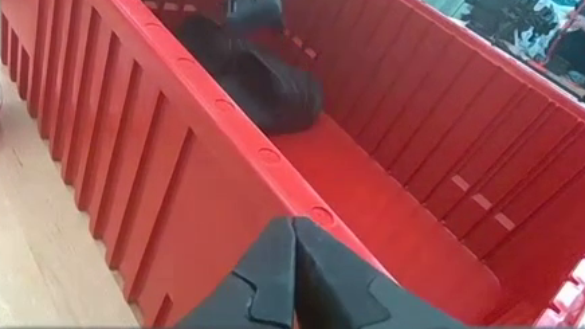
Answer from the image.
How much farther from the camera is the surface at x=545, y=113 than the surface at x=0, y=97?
0.095 m
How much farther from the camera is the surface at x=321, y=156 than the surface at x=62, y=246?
0.253 m
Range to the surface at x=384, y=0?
0.579 m
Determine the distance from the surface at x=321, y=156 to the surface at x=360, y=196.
0.075 m
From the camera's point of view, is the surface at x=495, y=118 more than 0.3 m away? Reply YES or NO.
YES
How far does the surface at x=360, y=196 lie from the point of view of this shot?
0.556 m
